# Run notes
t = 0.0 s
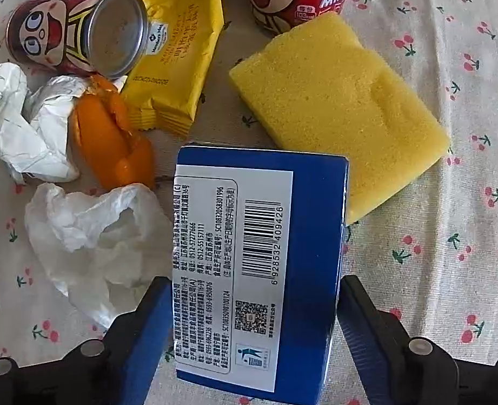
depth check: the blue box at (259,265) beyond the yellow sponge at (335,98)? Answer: No
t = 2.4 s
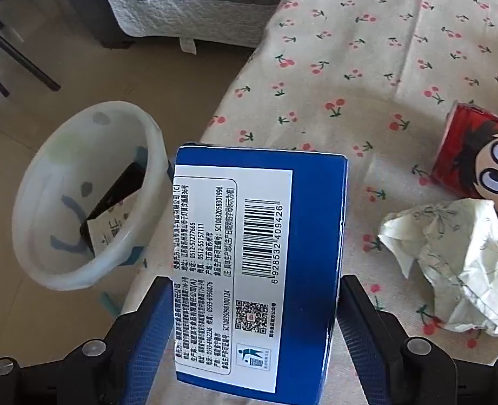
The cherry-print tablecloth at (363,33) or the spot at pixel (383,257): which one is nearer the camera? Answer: The spot at pixel (383,257) is nearer the lens.
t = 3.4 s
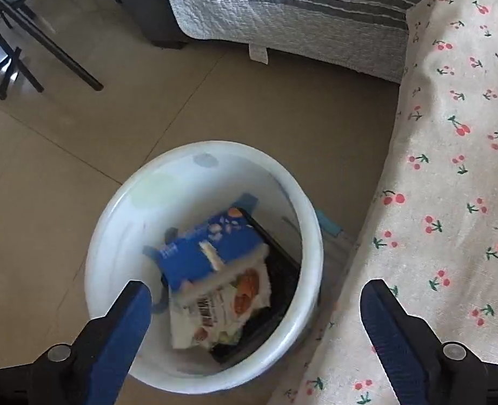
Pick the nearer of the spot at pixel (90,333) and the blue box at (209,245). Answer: Going with the spot at pixel (90,333).
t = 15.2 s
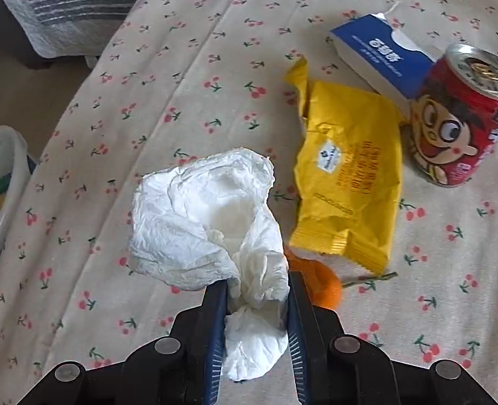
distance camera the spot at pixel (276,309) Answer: Depth: 4.2in.
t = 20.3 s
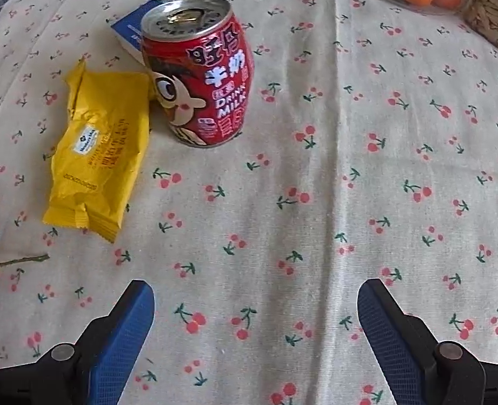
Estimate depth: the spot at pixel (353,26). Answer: 9.5in from the camera.
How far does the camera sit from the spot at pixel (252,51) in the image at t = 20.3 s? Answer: About 9.4in.
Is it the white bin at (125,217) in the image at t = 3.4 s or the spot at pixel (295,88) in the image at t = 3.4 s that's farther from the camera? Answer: It's the spot at pixel (295,88) in the image at t = 3.4 s.
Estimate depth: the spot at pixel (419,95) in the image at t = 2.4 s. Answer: 8.2in, roughly.
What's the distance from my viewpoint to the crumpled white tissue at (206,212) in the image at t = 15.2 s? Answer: Depth: 4.6in.
